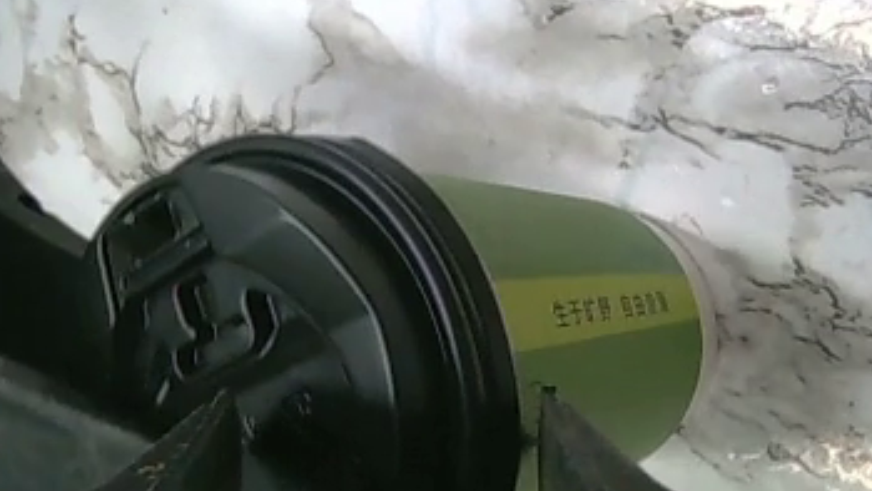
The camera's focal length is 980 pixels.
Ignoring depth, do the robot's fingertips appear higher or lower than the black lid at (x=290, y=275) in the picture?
Lower.

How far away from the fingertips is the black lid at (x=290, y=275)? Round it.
3 centimeters.

